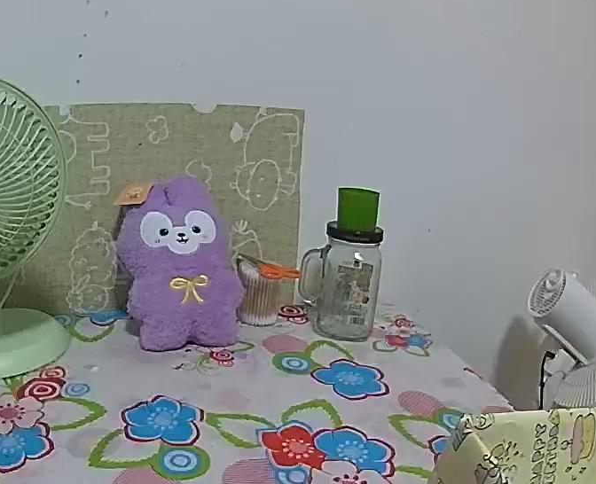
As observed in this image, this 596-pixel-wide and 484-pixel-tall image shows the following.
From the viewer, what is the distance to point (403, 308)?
887 mm

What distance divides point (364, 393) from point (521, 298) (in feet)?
1.834

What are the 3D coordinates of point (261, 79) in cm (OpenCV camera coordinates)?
(-3.9, -22.2, 72.5)

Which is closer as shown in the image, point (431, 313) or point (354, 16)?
point (354, 16)

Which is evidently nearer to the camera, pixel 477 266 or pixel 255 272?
pixel 255 272

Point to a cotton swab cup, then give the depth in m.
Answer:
(261, 290), 0.696 m

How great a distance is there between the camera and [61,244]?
0.675 m

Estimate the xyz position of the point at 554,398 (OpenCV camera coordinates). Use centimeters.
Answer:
(46.1, 23.4, 85.4)

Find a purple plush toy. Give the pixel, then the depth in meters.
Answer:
(181, 263), 0.616 meters

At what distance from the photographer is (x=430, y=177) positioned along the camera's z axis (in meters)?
0.850

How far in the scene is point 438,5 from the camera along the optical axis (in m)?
0.793

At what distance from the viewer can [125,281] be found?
0.718 meters

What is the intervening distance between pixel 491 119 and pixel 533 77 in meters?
0.134

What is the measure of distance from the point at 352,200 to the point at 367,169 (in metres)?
0.160

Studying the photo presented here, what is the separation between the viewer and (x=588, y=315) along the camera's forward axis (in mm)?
806

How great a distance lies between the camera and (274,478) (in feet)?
1.311

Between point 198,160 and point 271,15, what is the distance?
0.231 m

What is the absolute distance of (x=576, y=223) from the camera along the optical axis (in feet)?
3.254

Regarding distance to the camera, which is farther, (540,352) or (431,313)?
(540,352)
